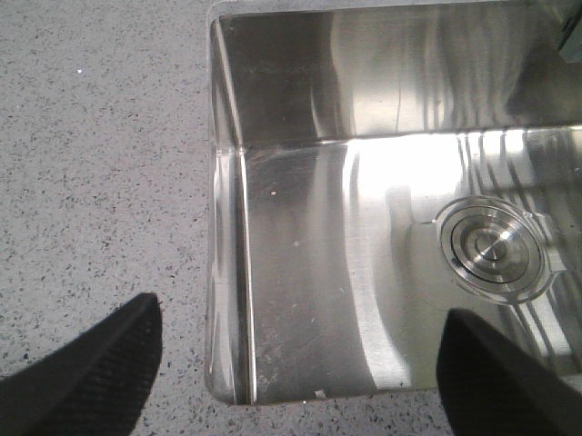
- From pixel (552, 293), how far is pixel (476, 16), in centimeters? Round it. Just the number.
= 30
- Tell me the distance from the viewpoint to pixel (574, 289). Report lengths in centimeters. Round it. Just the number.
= 48
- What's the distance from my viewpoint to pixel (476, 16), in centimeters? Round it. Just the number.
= 44
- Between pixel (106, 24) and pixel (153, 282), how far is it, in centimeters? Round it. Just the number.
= 25
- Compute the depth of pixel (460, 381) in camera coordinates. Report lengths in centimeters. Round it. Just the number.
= 10
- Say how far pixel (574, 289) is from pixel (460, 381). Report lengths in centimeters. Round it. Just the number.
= 47
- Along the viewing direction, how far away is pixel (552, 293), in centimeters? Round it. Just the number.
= 48
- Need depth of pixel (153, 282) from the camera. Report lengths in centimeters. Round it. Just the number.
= 27
